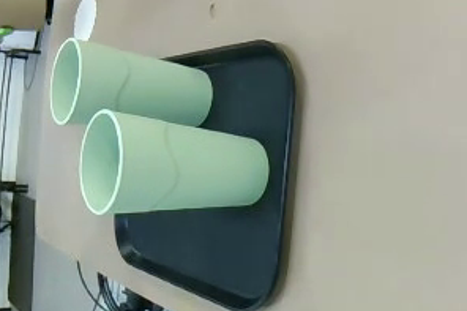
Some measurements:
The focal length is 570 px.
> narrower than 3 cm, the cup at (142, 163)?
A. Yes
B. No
B.
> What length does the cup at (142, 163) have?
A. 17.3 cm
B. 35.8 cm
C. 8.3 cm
A.
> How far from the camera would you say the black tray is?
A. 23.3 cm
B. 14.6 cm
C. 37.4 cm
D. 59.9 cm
D.
